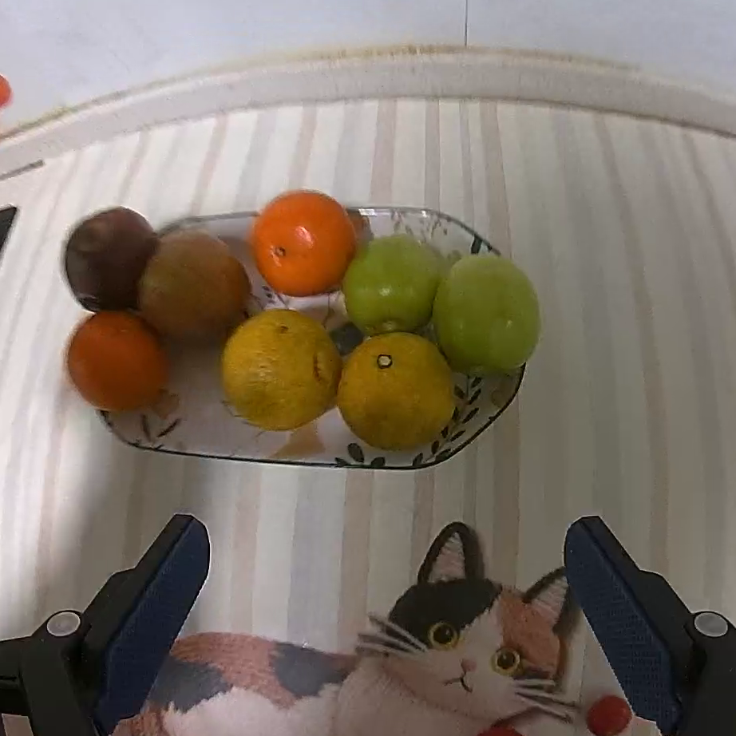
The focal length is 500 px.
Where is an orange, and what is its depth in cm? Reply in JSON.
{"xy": [301, 235], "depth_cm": 25.8}
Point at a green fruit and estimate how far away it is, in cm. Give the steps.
Location: (488, 303)
Edge pixels: (486, 255), (486, 372)
Apparent size = 372 - 255 = 117 px
Actual size ≈ 5.8 cm
Depth = focal length × actual size / apparent size = 500 × 5.8 / 117 = 24.8 cm
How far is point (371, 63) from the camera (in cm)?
32.9
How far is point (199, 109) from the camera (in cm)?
36.8
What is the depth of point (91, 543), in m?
0.278
